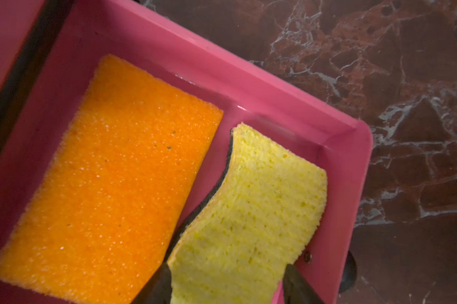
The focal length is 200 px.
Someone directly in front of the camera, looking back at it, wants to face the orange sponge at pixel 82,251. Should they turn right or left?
Right
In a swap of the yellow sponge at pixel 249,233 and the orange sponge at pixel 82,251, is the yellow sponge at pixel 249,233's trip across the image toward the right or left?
Left
